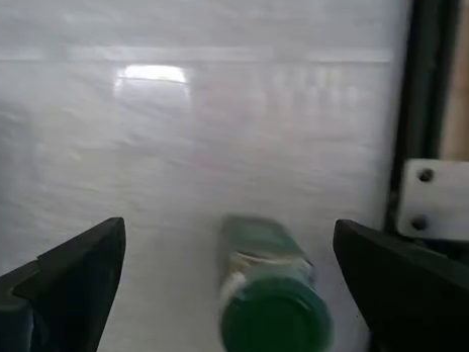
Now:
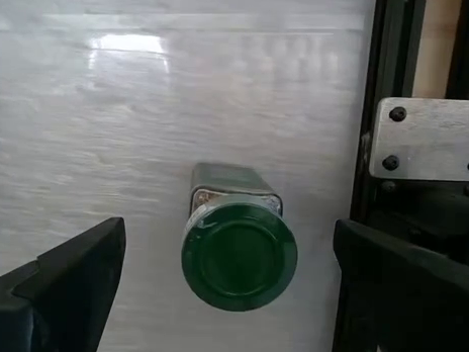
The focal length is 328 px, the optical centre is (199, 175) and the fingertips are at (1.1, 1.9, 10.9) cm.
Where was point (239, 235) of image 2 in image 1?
[276, 307]
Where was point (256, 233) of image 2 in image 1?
[291, 305]
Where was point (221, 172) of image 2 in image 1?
[252, 231]
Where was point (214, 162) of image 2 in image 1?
[242, 215]
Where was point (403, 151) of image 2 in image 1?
[433, 211]
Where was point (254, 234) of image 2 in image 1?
[289, 306]
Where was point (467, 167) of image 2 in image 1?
out of view
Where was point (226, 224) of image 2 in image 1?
[264, 296]
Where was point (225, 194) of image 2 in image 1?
[261, 264]
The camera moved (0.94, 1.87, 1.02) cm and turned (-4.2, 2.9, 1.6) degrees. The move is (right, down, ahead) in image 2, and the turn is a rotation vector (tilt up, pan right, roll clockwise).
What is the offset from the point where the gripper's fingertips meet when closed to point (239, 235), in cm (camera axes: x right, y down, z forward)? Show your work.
Same point in image 1: (276, 307)
Lens distortion: small
Without the rotation = (276, 307) rotated by (4.2, -2.9, -1.6) degrees = (260, 277)
Disparity in y = 277 − 235 = 42 px
Pixels from centre = 277 − 175 = 102 px
Depth = (focal length × move down − pixels from centre × move ahead) / disparity = (328 × 1.87 − 102 × 1.02) / 42 = (613.36 − 104.04) / 42 = 509.32 / 42 = 12.1 cm
Right of the camera = (x − centre x) × depth / focal length = (239 − 199) × 12.1 / 328 = 1.5 cm
Down from the camera = (y − centre y) × depth / focal length = (235 − 175) × 12.1 / 328 = 2.2 cm
From the fingertips = (right, down, depth) − fingertips = (1.5, 2.2, 12.1) − (1.1, 1.9, 10.9) = (0.4, 0.3, 1.2) cm
Would the fingertips close on that exact spot? maybe
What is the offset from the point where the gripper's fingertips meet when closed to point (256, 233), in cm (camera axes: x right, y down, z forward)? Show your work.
Same point in image 1: (291, 305)
Lens distortion: small
Without the rotation = (291, 305) rotated by (4.2, -2.9, -1.6) degrees = (274, 274)
Disparity in y = 274 − 233 = 41 px
Pixels from centre = 274 − 175 = 99 px
Depth = (focal length × move down − pixels from centre × move ahead) / disparity = (328 × 1.87 − 99 × 1.02) / 41 = (613.36 − 100.98) / 41 = 512.38 / 41 = 12.5 cm
Right of the camera = (x − centre x) × depth / focal length = (256 − 199) × 12.5 / 328 = 2.2 cm
Down from the camera = (y − centre y) × depth / focal length = (233 − 175) × 12.5 / 328 = 2.2 cm
From the fingertips = (right, down, depth) − fingertips = (2.2, 2.2, 12.5) − (1.1, 1.9, 10.9) = (1.1, 0.3, 1.6) cm
Would the fingertips close on that exact spot? maybe
